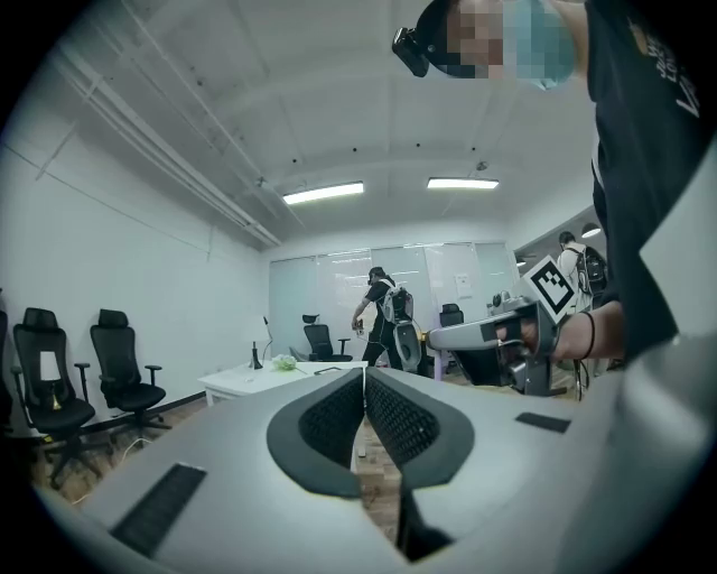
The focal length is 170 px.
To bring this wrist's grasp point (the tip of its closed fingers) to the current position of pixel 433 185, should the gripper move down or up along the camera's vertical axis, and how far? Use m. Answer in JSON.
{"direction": "up", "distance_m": 1.539}

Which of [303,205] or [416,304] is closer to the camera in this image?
[416,304]

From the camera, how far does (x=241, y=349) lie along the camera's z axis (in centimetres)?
263.0

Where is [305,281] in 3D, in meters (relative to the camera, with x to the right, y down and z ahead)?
(-1.118, -0.079, 3.355)

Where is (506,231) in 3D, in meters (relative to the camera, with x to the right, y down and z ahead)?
(3.417, -1.266, 3.108)

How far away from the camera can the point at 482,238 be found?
3.15 meters

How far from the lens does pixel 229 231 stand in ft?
8.61

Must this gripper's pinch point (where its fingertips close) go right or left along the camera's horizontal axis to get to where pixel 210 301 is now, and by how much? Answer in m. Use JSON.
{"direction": "left", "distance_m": 2.329}

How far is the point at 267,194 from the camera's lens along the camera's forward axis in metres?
2.98

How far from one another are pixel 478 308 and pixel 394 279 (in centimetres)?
178.0

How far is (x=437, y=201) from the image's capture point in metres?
3.38

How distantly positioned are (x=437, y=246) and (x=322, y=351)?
2.94 metres

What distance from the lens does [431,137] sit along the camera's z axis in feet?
7.08

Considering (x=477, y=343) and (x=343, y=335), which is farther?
(x=343, y=335)

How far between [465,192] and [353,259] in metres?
3.13

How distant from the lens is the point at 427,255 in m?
3.21

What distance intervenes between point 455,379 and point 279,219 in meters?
4.53

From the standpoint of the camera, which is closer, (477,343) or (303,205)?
(477,343)

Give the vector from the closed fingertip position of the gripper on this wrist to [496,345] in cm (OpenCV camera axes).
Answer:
(14.2, 1.3, 4.0)

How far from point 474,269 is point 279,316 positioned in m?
4.12

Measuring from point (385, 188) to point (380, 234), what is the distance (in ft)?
3.30

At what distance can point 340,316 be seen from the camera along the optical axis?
10.318 feet

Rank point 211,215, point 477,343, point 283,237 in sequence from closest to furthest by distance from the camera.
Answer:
point 477,343, point 211,215, point 283,237

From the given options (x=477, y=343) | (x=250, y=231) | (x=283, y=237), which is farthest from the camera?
(x=283, y=237)

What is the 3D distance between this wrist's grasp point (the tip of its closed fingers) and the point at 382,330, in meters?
1.72

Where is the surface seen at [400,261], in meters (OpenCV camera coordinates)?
(0.792, -0.471, 3.237)

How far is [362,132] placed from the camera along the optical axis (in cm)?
213.7
